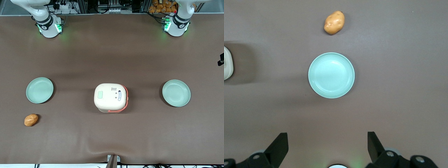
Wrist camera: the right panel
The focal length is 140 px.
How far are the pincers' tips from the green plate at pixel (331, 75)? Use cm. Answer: 44.3
